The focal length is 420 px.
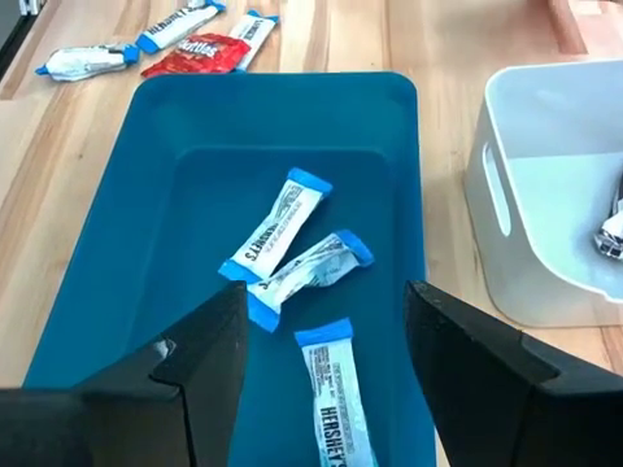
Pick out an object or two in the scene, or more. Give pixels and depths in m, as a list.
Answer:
- blue tray [131,247]: 0.269 m

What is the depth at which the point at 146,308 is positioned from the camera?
10.68 inches

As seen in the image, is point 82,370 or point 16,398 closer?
point 16,398

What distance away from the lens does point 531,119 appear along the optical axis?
27.3 cm

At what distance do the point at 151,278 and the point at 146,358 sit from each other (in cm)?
23.2

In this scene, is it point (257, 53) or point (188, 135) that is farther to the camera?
point (257, 53)

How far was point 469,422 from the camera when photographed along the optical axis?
0.08 metres

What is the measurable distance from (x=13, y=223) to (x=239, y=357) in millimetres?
309

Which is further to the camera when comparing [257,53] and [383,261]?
[257,53]

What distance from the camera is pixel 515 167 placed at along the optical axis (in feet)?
0.99

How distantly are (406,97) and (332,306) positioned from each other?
140mm

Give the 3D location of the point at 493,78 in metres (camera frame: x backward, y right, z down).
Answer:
(-0.241, 0.103, -0.088)

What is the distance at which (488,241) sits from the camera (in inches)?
10.11

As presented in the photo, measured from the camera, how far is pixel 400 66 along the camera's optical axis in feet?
1.20

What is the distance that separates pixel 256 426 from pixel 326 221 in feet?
0.45

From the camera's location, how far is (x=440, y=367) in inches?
3.44

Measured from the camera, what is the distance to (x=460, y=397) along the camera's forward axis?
0.08 meters

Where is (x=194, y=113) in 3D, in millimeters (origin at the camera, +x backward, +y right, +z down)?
(-306, -86, -88)
